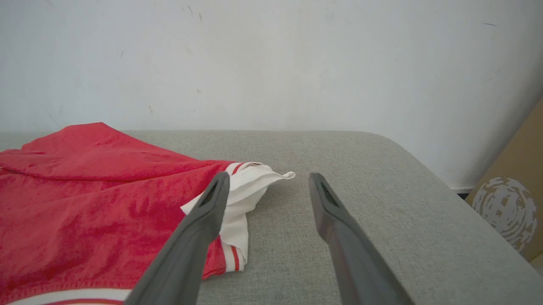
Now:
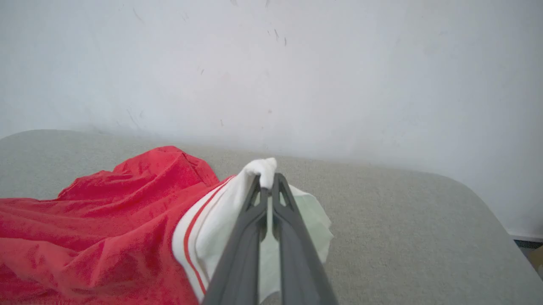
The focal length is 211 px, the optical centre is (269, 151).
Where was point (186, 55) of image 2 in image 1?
[104, 38]
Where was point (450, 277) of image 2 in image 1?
[364, 190]
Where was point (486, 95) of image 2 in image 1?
[380, 55]
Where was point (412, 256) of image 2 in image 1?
[328, 179]
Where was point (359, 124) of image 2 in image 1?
[284, 95]
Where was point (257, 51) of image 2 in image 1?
[175, 27]
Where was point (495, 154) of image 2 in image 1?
[402, 110]
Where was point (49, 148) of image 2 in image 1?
out of view
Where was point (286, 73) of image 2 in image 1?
[207, 48]
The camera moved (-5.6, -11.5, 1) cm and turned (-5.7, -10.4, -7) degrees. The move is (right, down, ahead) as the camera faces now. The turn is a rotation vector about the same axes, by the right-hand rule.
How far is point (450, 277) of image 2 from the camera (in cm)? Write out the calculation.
Match in image 1: (364, 190)
Lens distortion: too large to triangulate
Depth by eye: about 25.5 cm
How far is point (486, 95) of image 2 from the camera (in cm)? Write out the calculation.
Match in image 1: (380, 55)
Lens distortion: too large to triangulate
Depth by eye: about 37.7 cm
